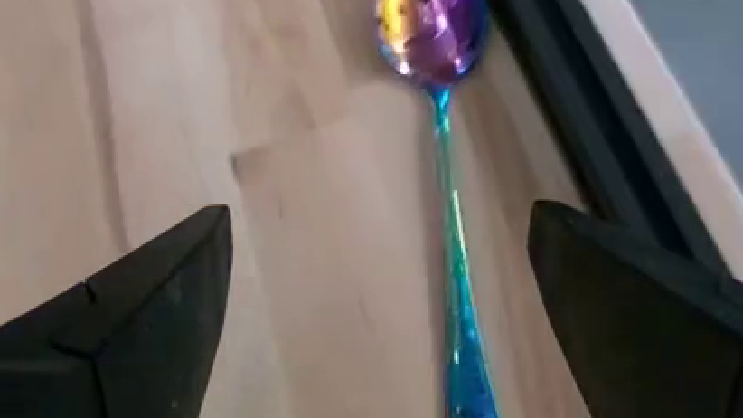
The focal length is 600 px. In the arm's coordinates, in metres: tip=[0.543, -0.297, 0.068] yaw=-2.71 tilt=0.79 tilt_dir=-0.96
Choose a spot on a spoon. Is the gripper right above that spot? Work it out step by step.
Spoon: pixel (432, 13)
Where the gripper would land: (415, 298)
Gap right in the image ≈ 0.011 m
Gap up in the image ≈ 0.082 m
Image right, in the arm's axes = (cos(yaw), sin(yaw)) = (cos(-2.71), sin(-2.71)) = (-0.908, -0.418)
Image up, in the arm's axes = (-sin(yaw), cos(yaw)) = (0.418, -0.908)
Move = gap right · image right + gap up · image up = 0.011 · (-0.908, -0.418) + 0.082 · (0.418, -0.908) = (0.024, -0.079) m
Target = tip + move = (0.543, -0.297) + (0.024, -0.079) = (0.567, -0.376) m
Distance to move = √(0.024² + (-0.079)²) = 0.083 m
Lined up (within 0.02 m)? 0.083 ≥ 0.02, so no
